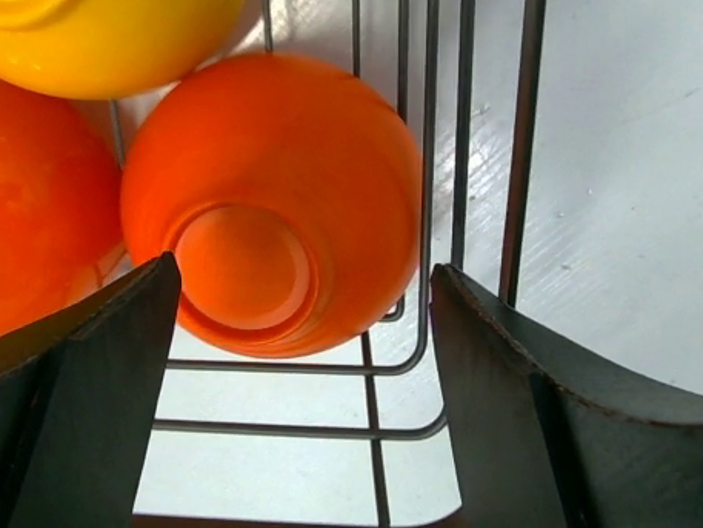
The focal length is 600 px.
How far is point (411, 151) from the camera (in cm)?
20.6
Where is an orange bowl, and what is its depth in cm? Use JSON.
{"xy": [273, 171], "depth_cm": 17.2}
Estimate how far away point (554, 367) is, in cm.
8.4
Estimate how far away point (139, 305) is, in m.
0.12
